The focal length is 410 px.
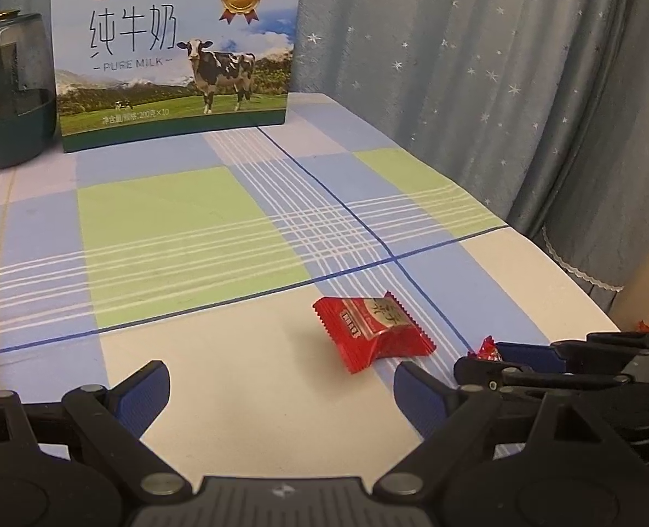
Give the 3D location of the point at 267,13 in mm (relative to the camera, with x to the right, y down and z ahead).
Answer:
(-58, -282, 398)

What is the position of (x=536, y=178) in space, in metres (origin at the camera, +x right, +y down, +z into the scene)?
(0.710, -0.279, 1.212)

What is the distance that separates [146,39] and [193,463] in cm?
39.3

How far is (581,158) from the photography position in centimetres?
107.4

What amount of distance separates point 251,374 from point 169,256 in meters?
0.11

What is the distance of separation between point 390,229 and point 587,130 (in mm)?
1118

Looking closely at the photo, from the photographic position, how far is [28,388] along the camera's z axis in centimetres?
17.4

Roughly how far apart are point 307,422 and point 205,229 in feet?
0.57

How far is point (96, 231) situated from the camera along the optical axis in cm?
28.2

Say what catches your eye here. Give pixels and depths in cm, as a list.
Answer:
- pure milk carton (176,55): 37.6 cm
- candy (486,348): 24.3 cm
- dark green jar (2,96): 28.9 cm

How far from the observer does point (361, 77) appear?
0.74 metres

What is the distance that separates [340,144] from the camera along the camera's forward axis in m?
0.48

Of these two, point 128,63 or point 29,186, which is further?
point 128,63

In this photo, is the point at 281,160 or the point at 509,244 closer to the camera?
the point at 509,244

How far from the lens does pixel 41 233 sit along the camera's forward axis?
0.878 ft

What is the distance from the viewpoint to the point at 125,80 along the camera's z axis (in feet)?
1.19

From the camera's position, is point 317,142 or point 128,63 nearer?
point 128,63

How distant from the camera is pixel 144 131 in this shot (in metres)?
0.41
